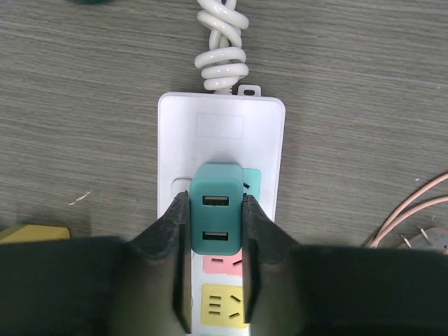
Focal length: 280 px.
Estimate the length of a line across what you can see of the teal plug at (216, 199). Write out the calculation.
Actual size ≈ 4.8 cm
Endpoints: (216, 164), (216, 254)
Size in pixels = 254 − 164 = 90 px
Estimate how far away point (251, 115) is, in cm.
16.5
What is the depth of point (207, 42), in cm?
18.6
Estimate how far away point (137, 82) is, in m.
0.19
